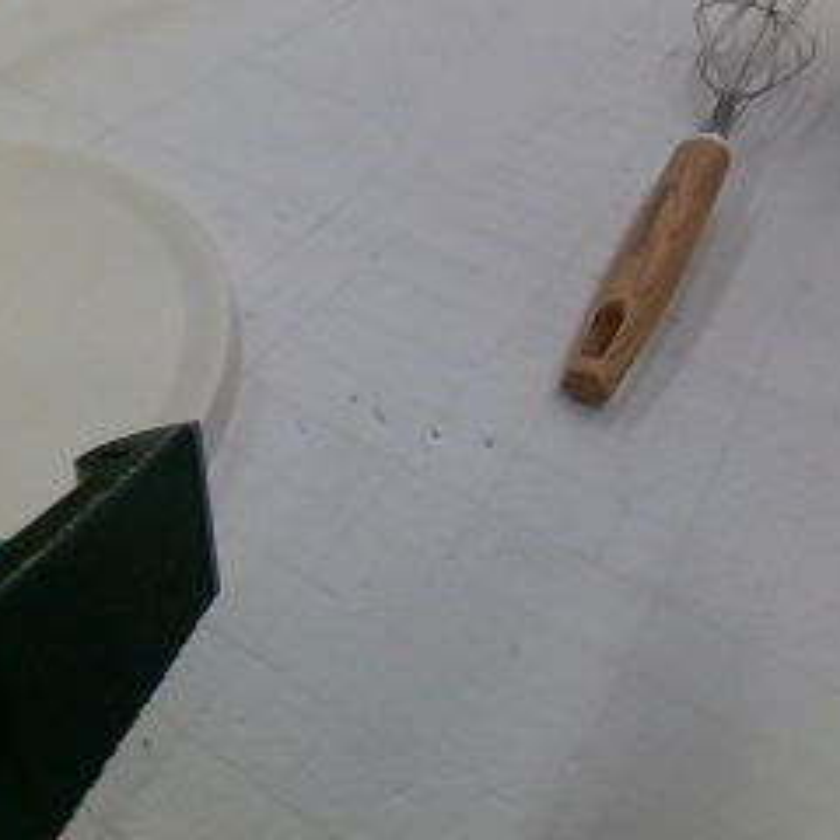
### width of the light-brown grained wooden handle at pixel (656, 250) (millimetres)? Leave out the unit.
19

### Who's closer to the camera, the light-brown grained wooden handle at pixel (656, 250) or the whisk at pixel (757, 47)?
light-brown grained wooden handle

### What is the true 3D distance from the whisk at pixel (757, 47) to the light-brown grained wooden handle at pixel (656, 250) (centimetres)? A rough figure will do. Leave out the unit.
23

